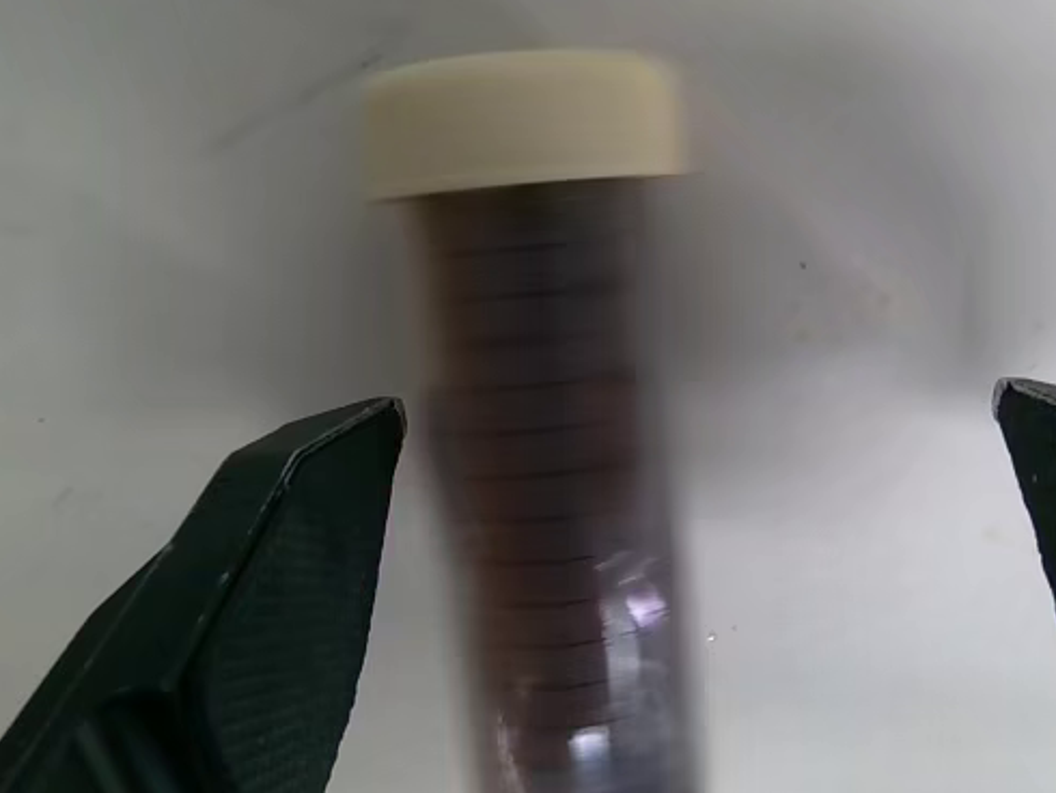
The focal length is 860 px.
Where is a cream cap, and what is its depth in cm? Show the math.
Pixel: (557, 115)
Opposite edges: (516, 53), (528, 182)
Apparent size = sqrt((528 - 516)^2 + (182 - 53)^2) = 130 px
True size ≈ 1.2 cm
Depth = focal length * true size / apparent size = 860 * 1.2 / 130 = 7.9 cm
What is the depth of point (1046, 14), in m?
0.10
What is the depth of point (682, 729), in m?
0.10
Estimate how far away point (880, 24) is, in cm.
10.2
